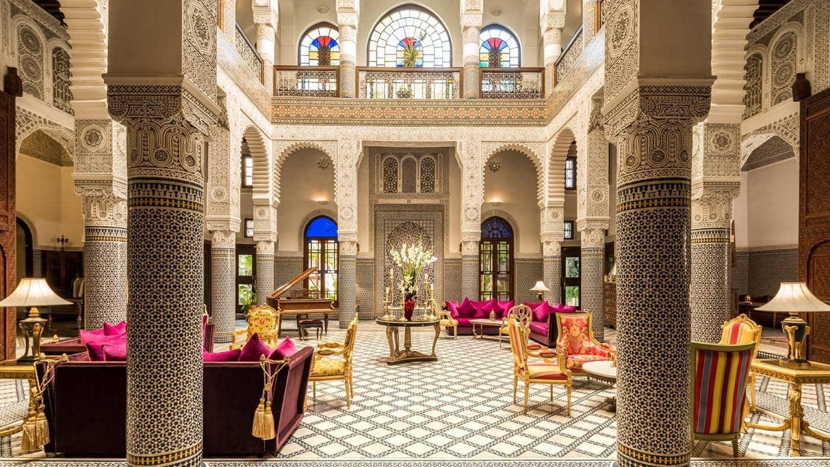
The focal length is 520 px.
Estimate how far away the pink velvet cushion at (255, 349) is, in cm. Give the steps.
Opposite edges: (238, 361), (262, 340)
Real span ≈ 24.2 cm
Apparent span = √((262 − 238)² + (361 − 340)²) = 32 px
Distance from the camera = focal length × real span / apparent span = 520 × 24.2 / 32 = 393.2 cm
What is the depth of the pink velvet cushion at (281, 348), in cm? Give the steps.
Opposite edges: (270, 358), (293, 340)
Real span ≈ 23.8 cm
Apparent span = √((293 − 270)² + (358 − 340)²) = 29 px
Distance from the camera = focal length × real span / apparent span = 520 × 23.8 / 29 = 426.8 cm
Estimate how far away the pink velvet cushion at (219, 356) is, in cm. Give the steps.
Opposite edges: (202, 356), (239, 354)
Real span ≈ 29.1 cm
Apparent span = √((239 − 202)² + (356 − 354)²) = 37 px
Distance from the camera = focal length × real span / apparent span = 520 × 29.1 / 37 = 409.0 cm
